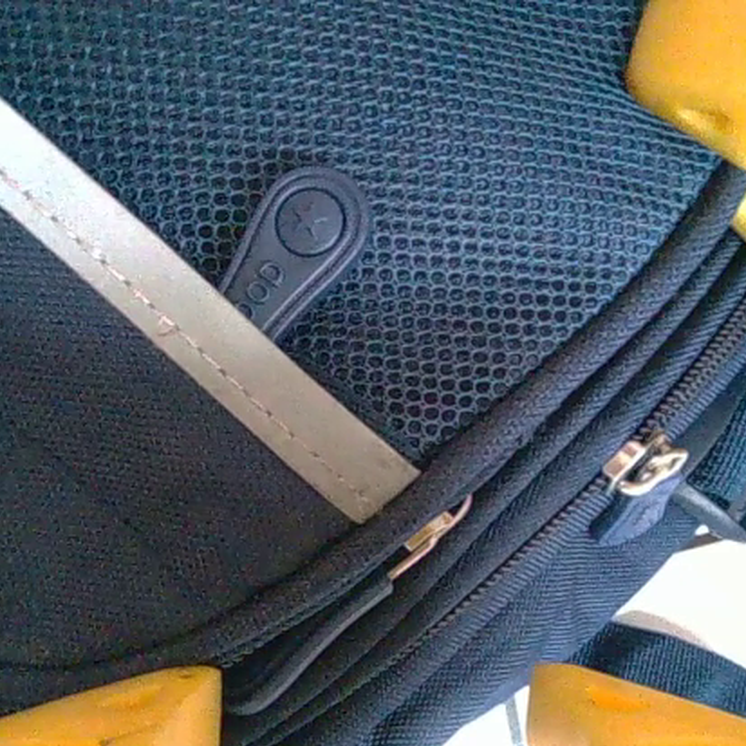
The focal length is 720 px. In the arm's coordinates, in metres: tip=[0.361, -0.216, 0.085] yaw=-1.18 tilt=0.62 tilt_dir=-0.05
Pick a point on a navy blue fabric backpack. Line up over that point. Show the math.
Navy blue fabric backpack: pixel (524, 365)
Where the gripper would land: (350, 682)
Gap right in the picture ≈ 0.021 m
Gap up in the picture ≈ 0.045 m
Picture right, in the arm's axes = (cos(yaw), sin(yaw)) = (cos(-1.18), sin(-1.18)) = (0.381, -0.925)
Picture up, in the arm's axes = (-sin(yaw), cos(yaw)) = (0.925, 0.381)
Move = gap right × picture right + gap up × picture up = 0.021 × (0.381, -0.925) + 0.045 × (0.925, 0.381) = (0.050, -0.002) m
New position = tip + move = (0.361, -0.216) + (0.050, -0.002) = (0.411, -0.218) m
Distance to move = √(0.050² + (-0.002)²) = 0.050 m
Lined up already (within 0.02 m)? 0.050 ≥ 0.02, so no
